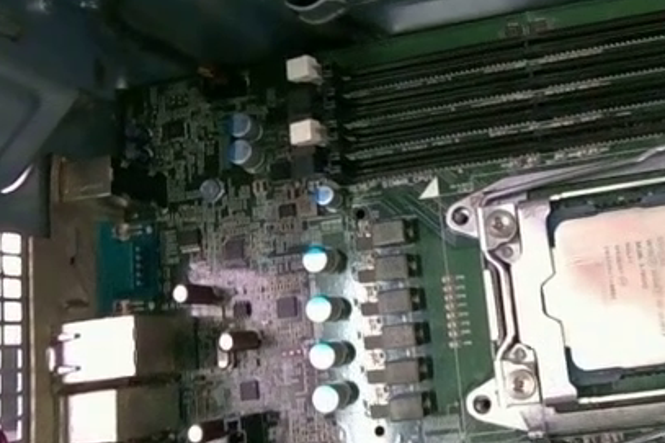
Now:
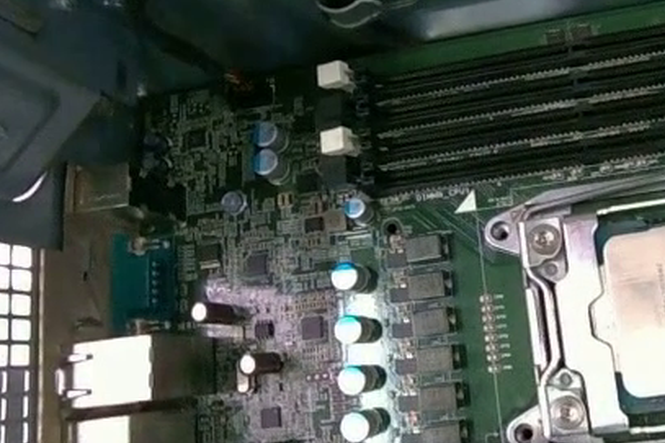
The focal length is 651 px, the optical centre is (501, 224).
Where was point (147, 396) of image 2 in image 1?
[132, 372]
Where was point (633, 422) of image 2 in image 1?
[581, 393]
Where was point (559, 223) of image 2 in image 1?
[514, 208]
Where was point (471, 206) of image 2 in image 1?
[434, 192]
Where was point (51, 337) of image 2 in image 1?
[41, 318]
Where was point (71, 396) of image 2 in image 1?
[61, 372]
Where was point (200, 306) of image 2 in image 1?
[181, 288]
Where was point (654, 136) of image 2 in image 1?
[605, 126]
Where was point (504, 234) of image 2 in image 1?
[464, 219]
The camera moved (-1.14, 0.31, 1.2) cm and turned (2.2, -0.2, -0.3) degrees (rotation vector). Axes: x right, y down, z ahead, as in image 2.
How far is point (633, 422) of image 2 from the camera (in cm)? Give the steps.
Match in image 1: (581, 393)
Lens distortion: small
Corrected for the turn = (581, 393) rotated by (-2.2, 0.2, 0.3) degrees = (583, 420)
Parallax in x = 583 - 633 = -50 px
Pixels from centre = 583 - 501 = 82 px
Depth = (focal length * move right - pixels from centre * move ahead) / parallax = (651 * (-1.14) - 82 * 1.2) / (-50) = (-742.14 - 98.4) / (-50) = -840.54 / (-50) = 16.8 cm
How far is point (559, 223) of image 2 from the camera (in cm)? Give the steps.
Match in image 1: (514, 208)
Lens distortion: small
Corrected for the turn = (514, 208) rotated by (-2.2, 0.2, 0.3) degrees = (516, 233)
Parallax in x = 516 - 559 = -43 px
Pixels from centre = 516 - 501 = 15 px
Depth = (focal length * move right - pixels from centre * move ahead) / parallax = (651 * (-1.14) - 15 * 1.2) / (-43) = (-742.14 - 18) / (-43) = -760.14 / (-43) = 17.7 cm
